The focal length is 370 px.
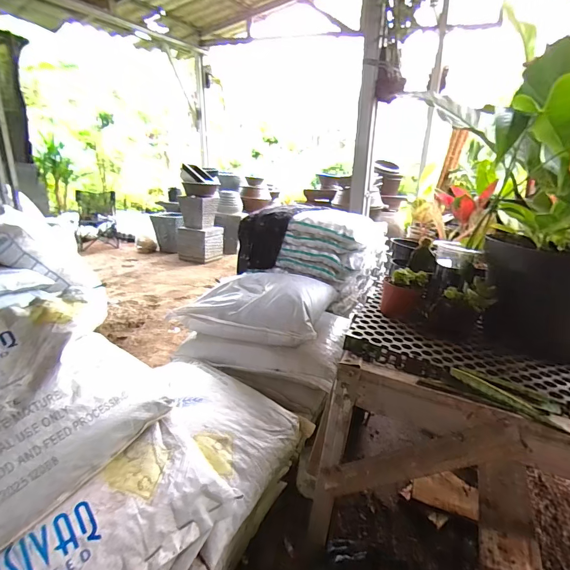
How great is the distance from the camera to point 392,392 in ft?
1.918

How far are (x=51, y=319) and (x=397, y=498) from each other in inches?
38.91

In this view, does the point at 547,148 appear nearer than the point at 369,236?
Yes

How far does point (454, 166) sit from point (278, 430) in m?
1.445

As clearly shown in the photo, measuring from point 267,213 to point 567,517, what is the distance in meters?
1.349

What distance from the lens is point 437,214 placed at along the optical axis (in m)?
1.097

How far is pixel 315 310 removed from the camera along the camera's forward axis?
1.082m

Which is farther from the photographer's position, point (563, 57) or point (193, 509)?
point (563, 57)

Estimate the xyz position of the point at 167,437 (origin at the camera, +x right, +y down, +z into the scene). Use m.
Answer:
(-0.209, 0.271, 0.649)

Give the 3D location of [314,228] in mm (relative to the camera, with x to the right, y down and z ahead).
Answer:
(105, -199, 1293)

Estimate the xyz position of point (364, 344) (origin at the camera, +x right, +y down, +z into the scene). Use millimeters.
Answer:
(137, 101, 626)

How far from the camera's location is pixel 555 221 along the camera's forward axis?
66.8 centimetres

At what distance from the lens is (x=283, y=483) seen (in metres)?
0.980

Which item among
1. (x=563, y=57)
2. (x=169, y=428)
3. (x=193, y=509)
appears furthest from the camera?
(x=563, y=57)

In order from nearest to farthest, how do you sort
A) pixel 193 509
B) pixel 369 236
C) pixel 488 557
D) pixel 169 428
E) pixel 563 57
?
1. pixel 488 557
2. pixel 193 509
3. pixel 169 428
4. pixel 563 57
5. pixel 369 236

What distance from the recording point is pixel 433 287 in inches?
29.06

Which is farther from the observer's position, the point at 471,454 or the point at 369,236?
the point at 369,236

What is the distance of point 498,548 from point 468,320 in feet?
1.141

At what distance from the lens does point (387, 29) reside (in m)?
1.537

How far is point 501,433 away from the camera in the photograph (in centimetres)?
51.8

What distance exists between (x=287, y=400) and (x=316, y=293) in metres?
0.325

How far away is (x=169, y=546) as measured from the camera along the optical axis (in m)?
0.544

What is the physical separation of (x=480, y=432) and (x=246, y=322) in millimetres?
668
